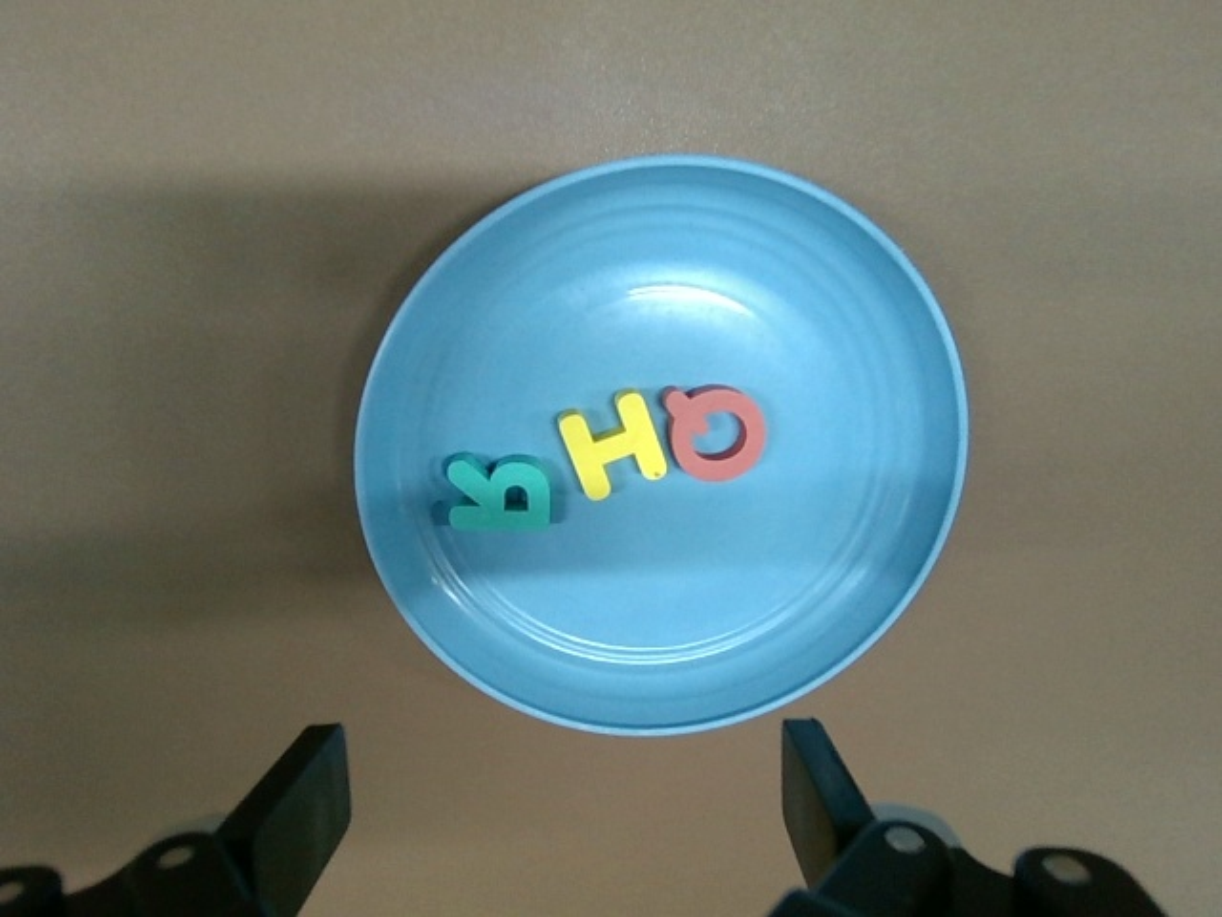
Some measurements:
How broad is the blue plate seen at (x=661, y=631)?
Probably around 19.5 centimeters.
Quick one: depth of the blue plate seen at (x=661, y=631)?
The camera is 27.7 centimeters from the blue plate seen at (x=661, y=631).
